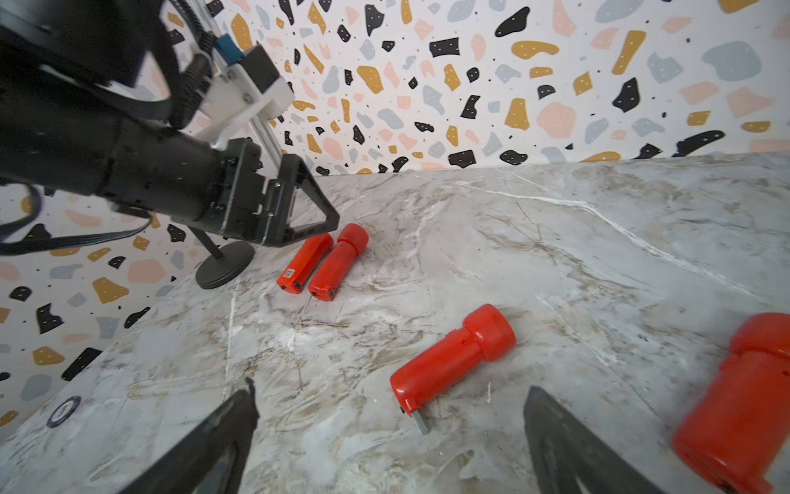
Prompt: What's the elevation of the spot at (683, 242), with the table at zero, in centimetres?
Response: 0.0 cm

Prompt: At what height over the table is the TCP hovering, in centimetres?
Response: 17.9 cm

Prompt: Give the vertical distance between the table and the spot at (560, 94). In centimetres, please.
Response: 9.4 cm

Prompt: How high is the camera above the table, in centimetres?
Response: 27.5 cm

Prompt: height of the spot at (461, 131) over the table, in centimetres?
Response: 5.7 cm

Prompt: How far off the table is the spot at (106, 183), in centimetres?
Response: 25.1 cm

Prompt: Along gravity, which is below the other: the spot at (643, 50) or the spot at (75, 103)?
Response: The spot at (643, 50)

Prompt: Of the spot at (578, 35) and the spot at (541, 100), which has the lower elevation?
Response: The spot at (541, 100)

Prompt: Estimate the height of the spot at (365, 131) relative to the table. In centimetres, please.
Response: 8.5 cm

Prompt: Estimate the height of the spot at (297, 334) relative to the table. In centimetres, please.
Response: 0.0 cm

